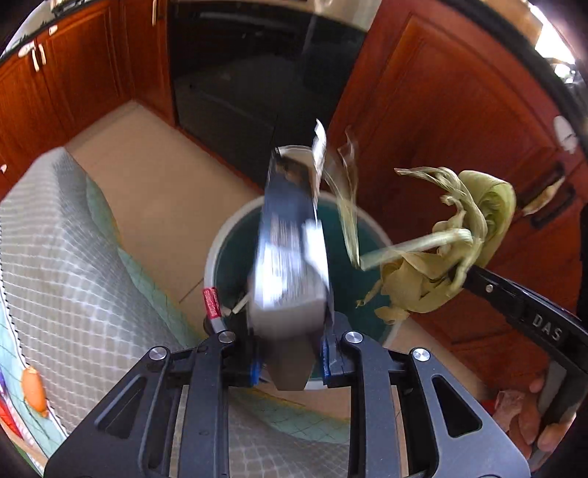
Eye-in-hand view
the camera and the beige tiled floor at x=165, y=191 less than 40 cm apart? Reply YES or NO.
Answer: NO
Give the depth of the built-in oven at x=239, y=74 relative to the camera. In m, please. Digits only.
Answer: 0.401
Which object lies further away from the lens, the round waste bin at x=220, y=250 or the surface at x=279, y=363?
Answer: round waste bin at x=220, y=250
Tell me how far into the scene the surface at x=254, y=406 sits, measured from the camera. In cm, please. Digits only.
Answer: 24.1
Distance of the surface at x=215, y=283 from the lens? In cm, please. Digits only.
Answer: 22.5
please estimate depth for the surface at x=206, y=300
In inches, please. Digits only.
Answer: 8.1
